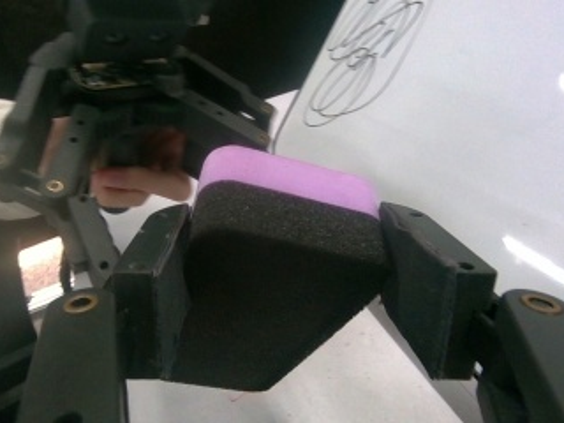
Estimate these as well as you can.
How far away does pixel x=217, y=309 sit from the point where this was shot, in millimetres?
97 mm
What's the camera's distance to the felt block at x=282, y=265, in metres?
0.088 m
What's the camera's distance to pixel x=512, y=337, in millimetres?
65 mm
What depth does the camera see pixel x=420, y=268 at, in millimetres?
82 mm
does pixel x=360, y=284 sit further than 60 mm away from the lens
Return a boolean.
True
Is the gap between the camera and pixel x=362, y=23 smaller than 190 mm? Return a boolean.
False
